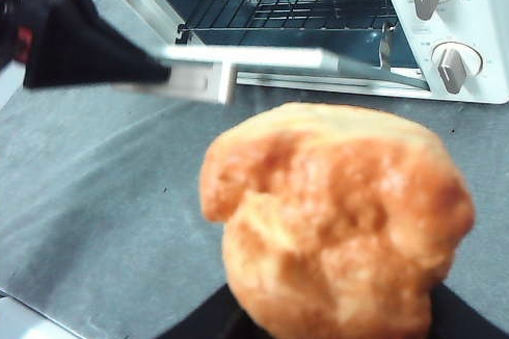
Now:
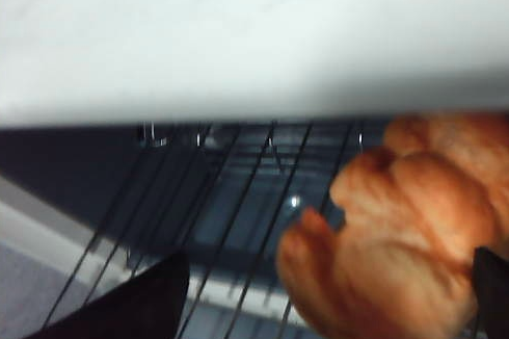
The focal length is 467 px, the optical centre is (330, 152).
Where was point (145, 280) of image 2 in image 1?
on the gripper
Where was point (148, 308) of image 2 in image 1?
on the gripper
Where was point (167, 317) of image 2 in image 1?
on the gripper
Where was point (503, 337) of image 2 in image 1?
on the gripper
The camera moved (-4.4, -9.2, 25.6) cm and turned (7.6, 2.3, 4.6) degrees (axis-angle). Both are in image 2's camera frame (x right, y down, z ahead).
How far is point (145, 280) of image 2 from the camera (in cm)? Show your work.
Same point in image 1: it moves with the camera, so can't triangulate
Depth by eye: about 10.3 cm
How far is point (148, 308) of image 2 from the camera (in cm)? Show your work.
Same point in image 1: it moves with the camera, so can't triangulate
Depth by eye: about 9.9 cm
